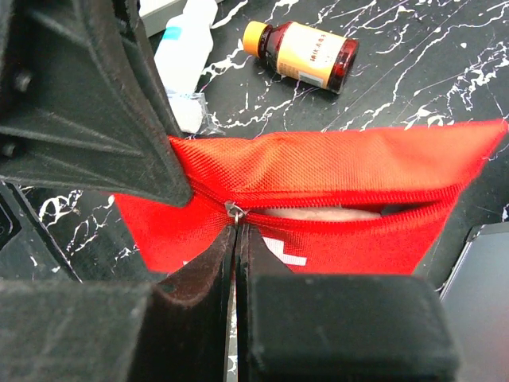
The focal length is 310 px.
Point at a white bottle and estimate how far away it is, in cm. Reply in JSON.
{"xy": [184, 49], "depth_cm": 28.1}
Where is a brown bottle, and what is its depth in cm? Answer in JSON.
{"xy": [316, 57], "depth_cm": 25.6}
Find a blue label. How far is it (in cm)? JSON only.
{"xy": [173, 32], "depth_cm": 28.1}
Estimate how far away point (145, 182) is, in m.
0.138
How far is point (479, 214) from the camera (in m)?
0.252
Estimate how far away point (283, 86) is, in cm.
30.1
